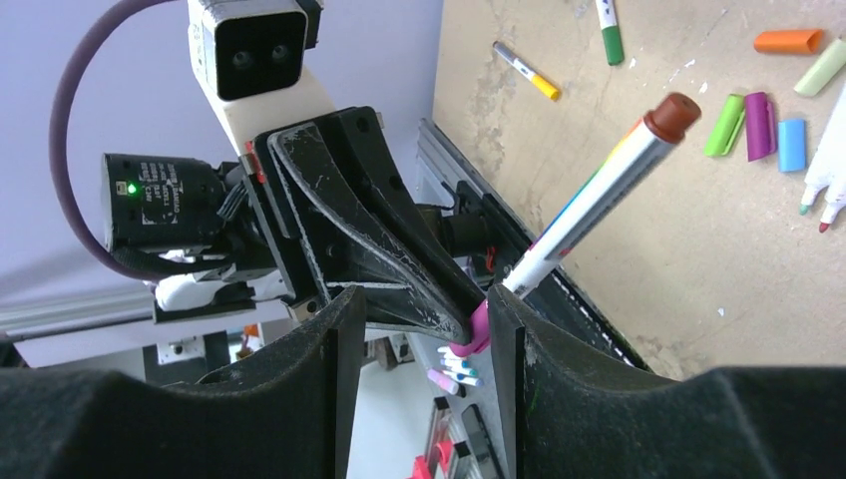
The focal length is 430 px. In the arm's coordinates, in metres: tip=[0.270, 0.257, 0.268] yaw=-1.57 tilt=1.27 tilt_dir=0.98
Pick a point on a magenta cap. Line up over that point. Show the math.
Magenta cap: pixel (762, 145)
Spot straight below the gripper: right of the image
Gap right in the image: about -0.055 m
Gap up in the image: about 0.035 m
Image right, in the arm's axes = (cos(yaw), sin(yaw)) = (cos(-1.57), sin(-1.57)) = (0.001, -1.000)
Image up, in the arm's axes = (-sin(yaw), cos(yaw)) = (1.000, 0.001)
Move = gap right * image right + gap up * image up = -0.055 * (0.001, -1.000) + 0.035 * (1.000, 0.001) = (0.035, 0.055) m
Target = tip + move = (0.270, 0.257) + (0.035, 0.055) = (0.305, 0.312) m
Distance to move = sqrt(0.035^2 + 0.055^2) = 0.065 m
Lined up before moving (within 0.02 m)? 0.065 >= 0.02, so no
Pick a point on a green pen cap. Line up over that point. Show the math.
Green pen cap: pixel (732, 115)
Spot straight below the gripper: right of the image
Gap right in the image: about -0.078 m
Gap up in the image: about 0.052 m
Image right, in the arm's axes = (cos(yaw), sin(yaw)) = (cos(-1.57), sin(-1.57)) = (0.001, -1.000)
Image up, in the arm's axes = (-sin(yaw), cos(yaw)) = (1.000, 0.001)
Move = gap right * image right + gap up * image up = -0.078 * (0.001, -1.000) + 0.052 * (1.000, 0.001) = (0.052, 0.078) m
Target = tip + move = (0.270, 0.257) + (0.052, 0.078) = (0.322, 0.335) m
Distance to move = sqrt(0.052^2 + 0.078^2) = 0.094 m
Lined up before moving (within 0.02 m)? 0.094 >= 0.02, so no
